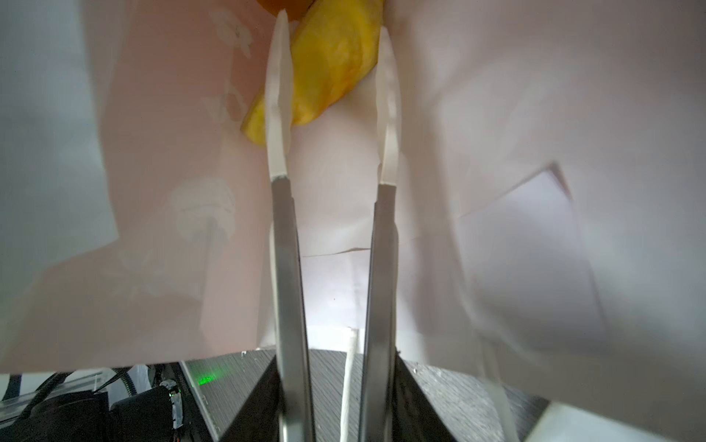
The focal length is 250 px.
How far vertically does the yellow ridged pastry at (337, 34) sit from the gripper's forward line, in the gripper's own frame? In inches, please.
Moving 4.4 inches up aligns it.

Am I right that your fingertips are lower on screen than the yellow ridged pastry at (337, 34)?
Yes.

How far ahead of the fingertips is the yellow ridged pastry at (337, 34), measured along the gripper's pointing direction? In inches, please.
Approximately 3.7 inches.

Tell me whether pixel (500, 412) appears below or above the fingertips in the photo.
Pixel (500, 412) appears below the fingertips in the photo.

